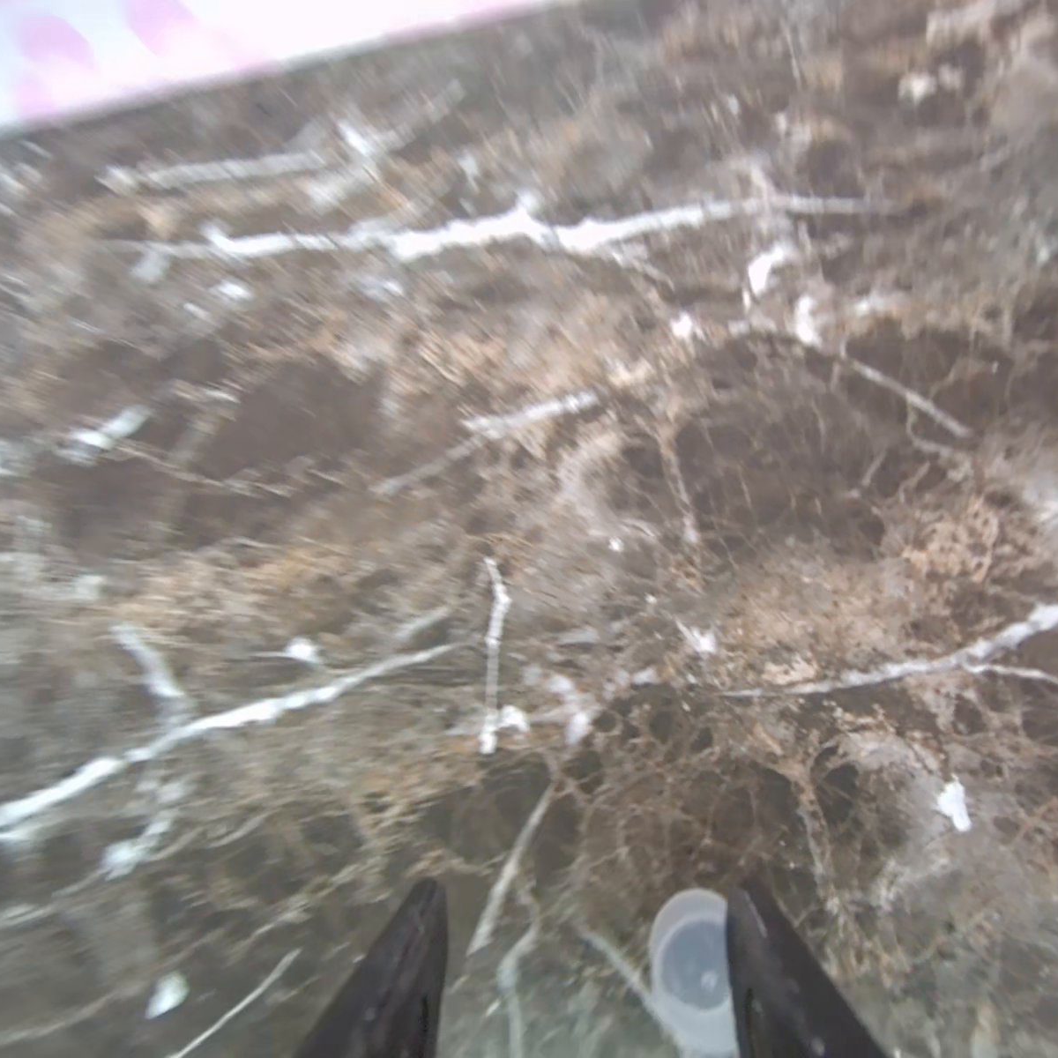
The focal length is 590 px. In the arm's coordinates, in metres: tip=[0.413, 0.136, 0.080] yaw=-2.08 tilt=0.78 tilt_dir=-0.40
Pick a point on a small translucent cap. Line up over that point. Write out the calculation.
Small translucent cap: pixel (694, 962)
Going straight down, the gripper lands at: (604, 810)
Error right in the image ≈ 0.022 m
Error up in the image ≈ -0.033 m
Image right, in the arm's axes = (cos(yaw), sin(yaw)) = (cos(-2.08), sin(-2.08)) = (-0.487, -0.873)
Image up, in the arm's axes = (-sin(yaw), cos(yaw)) = (0.873, -0.487)
Move = error right * image right + error up * image up = 0.022 * (-0.487, -0.873) + (-0.033) * (0.873, -0.487) = (-0.040, -0.003) m
Goal = tip + move = (0.413, 0.136) + (-0.040, -0.003) = (0.373, 0.133) m
Distance to move = sqrt((-0.040)^2 + (-0.003)^2) = 0.040 m
Lined up before the move (within 0.02 m)? 0.040 >= 0.02, so no
